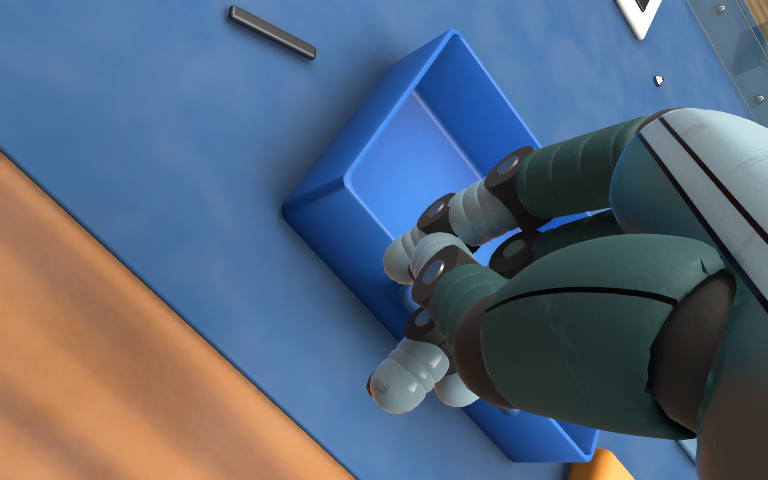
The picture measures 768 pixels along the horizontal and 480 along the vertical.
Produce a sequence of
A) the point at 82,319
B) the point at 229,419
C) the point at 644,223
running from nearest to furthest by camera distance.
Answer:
1. the point at 644,223
2. the point at 82,319
3. the point at 229,419

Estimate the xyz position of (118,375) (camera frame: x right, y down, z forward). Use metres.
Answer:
(-0.089, 0.046, 0.236)

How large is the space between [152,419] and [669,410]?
200 millimetres

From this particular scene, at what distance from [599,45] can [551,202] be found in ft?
1.448

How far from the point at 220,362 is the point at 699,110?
200mm

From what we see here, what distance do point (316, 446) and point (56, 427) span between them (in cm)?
10.1

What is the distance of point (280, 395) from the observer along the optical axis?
273 mm

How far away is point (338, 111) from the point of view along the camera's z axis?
331 mm

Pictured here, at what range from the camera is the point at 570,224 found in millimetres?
144

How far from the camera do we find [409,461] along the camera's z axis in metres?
0.310

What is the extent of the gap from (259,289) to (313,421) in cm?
5.7

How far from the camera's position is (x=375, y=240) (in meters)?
0.275

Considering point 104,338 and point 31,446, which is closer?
point 31,446

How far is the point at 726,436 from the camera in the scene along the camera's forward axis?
2.62 inches

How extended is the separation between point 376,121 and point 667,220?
207mm

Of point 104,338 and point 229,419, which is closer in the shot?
point 104,338

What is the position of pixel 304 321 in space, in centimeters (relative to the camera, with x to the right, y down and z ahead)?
(-3.3, 3.4, 28.9)

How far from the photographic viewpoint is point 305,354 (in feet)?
0.937

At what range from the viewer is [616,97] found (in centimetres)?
53.4

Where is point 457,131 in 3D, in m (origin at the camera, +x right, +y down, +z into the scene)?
(0.039, -0.058, 0.374)

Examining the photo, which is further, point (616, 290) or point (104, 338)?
point (104, 338)

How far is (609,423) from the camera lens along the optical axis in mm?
87

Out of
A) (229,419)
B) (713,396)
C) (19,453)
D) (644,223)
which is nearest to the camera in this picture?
(713,396)
